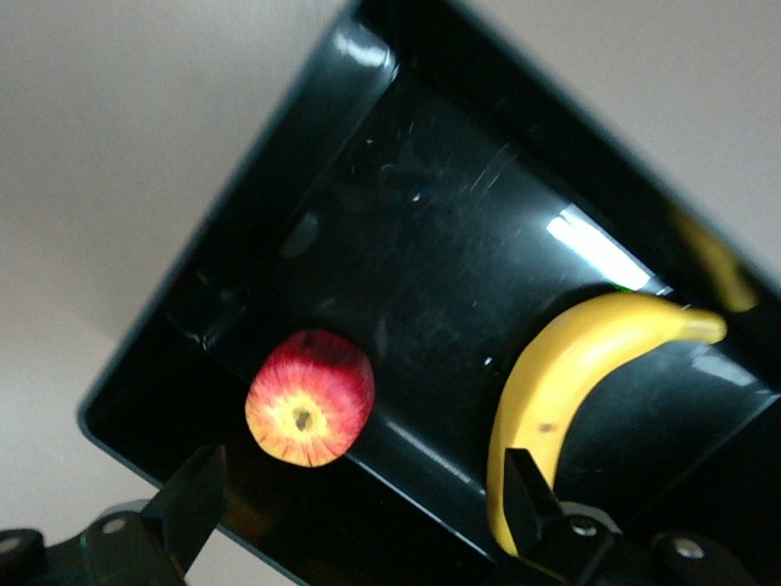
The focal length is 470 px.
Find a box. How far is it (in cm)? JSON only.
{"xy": [366, 159], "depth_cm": 26.9}
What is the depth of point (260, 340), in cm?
30.2
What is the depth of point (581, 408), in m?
0.30
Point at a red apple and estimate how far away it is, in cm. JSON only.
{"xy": [310, 397], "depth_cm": 23.7}
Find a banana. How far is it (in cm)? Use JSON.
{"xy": [572, 390], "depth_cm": 25.1}
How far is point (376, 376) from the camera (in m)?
0.30
